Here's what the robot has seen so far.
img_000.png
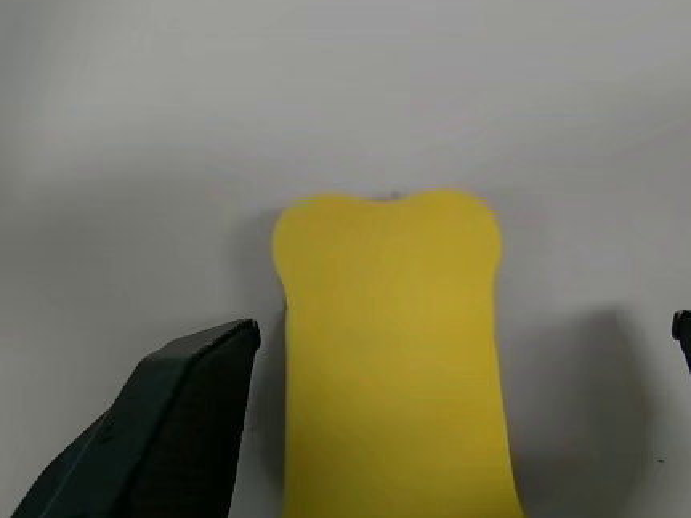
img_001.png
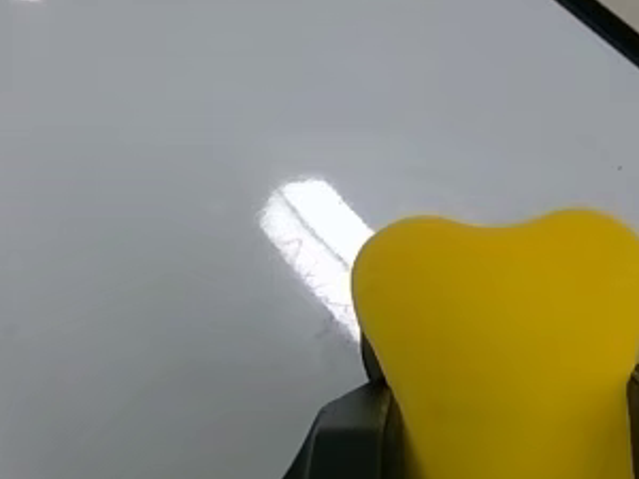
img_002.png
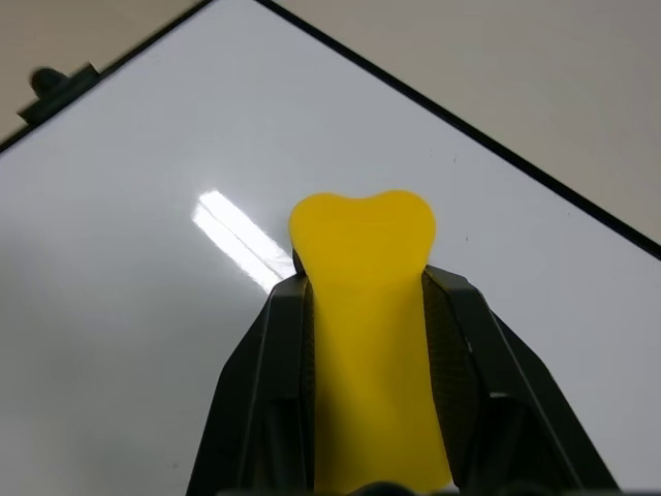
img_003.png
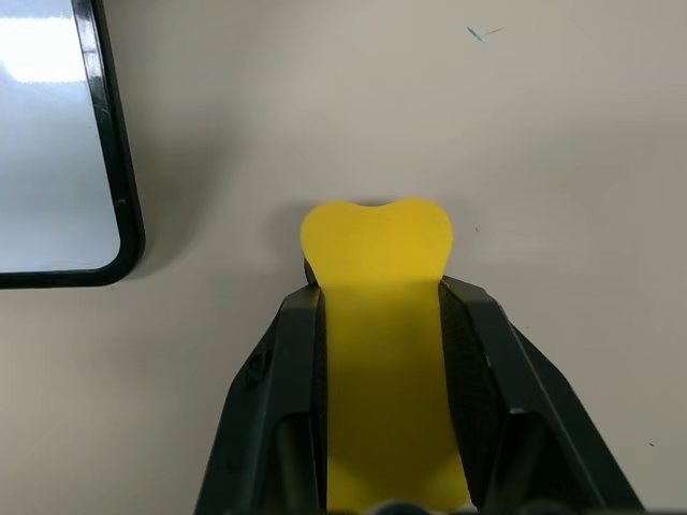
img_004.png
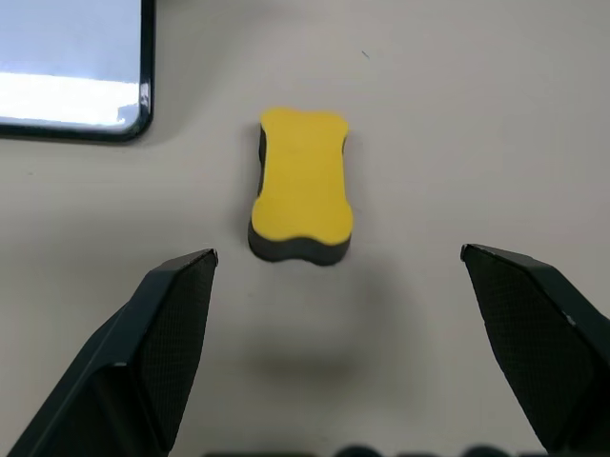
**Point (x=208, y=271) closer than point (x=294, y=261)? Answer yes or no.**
yes

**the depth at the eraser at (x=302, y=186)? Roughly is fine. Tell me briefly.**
It's about 0.13 m away.

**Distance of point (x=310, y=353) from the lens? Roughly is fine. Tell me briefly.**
Estimated at 0.12 m.

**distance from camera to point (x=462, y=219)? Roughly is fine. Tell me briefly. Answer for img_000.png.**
Looks like 0.10 m.

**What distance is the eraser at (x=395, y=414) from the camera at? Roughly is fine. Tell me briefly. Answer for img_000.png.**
That's 0.09 m.

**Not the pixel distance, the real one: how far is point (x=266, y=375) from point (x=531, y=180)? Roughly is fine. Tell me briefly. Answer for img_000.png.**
Around 0.06 m.

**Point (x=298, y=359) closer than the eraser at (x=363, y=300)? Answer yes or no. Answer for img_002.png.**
yes

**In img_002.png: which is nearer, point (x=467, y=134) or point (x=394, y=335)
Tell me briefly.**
The nearer one is point (x=394, y=335).

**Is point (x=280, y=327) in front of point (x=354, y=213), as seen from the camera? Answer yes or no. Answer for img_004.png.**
yes

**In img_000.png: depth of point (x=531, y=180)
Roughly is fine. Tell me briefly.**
It's about 0.11 m away.

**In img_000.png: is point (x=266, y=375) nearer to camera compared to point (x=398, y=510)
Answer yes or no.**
no

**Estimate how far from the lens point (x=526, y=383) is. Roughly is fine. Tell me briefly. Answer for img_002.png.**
The camera is 0.06 m from point (x=526, y=383).

